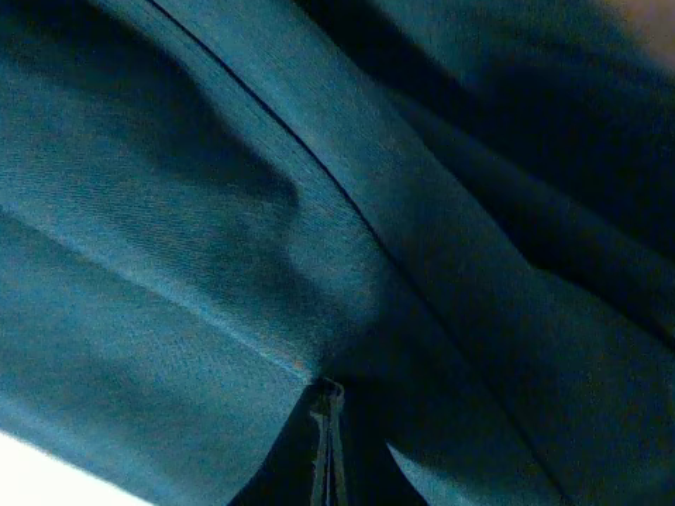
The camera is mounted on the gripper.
Q1. How far back from the lens is the spot at pixel (174, 168)? (Unit: centimetres) Return JSON.
A1. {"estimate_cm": 8.8}

Q2. please estimate depth for the spot at pixel (258, 295)
(Unit: centimetres) Return JSON.
A2. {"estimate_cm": 9.3}

Q3. How far does the camera sit from the spot at pixel (95, 248)? (Unit: centimetres) Return JSON.
A3. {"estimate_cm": 9.6}

Q4. Let me know the depth of the spot at pixel (633, 116). (Unit: centimetres) Return JSON.
A4. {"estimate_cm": 7.7}

Q5. Distance between the spot at pixel (633, 116) and the spot at pixel (258, 295) please
(Unit: centimetres) Return JSON.
A5. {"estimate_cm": 7.5}

Q6. Compute the depth of the spot at pixel (417, 88) in camera coordinates. (Unit: centimetres) Return JSON.
A6. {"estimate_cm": 8.3}

Q7. Let me know the depth of the spot at pixel (241, 241). (Unit: centimetres) Return JSON.
A7. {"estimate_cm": 9.0}

